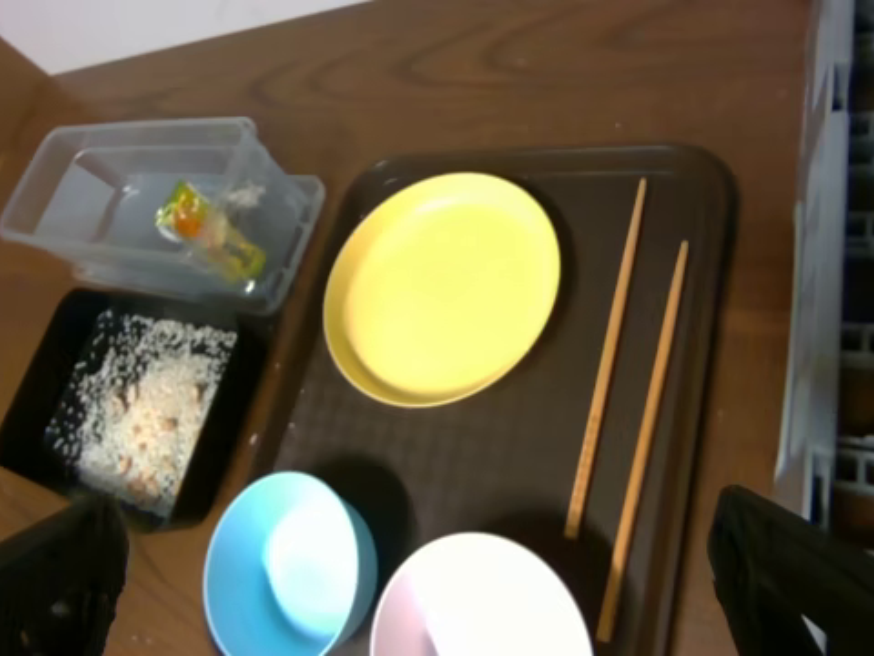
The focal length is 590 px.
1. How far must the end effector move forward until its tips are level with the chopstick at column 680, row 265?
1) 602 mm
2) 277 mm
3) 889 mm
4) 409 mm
2) 277 mm
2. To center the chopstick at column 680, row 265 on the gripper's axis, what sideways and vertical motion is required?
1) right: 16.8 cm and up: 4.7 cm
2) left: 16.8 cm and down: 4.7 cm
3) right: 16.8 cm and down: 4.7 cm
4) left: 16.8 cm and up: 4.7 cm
3) right: 16.8 cm and down: 4.7 cm
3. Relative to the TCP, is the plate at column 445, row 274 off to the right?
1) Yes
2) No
1) Yes
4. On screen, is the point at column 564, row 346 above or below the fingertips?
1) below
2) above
2) above
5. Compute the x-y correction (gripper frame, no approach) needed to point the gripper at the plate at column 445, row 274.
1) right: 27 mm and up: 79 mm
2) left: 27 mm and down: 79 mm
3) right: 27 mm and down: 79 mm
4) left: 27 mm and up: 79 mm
3) right: 27 mm and down: 79 mm
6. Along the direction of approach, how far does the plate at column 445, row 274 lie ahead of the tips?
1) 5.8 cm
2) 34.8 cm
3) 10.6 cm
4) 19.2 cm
2) 34.8 cm
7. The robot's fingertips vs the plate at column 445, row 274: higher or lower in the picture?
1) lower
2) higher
1) lower
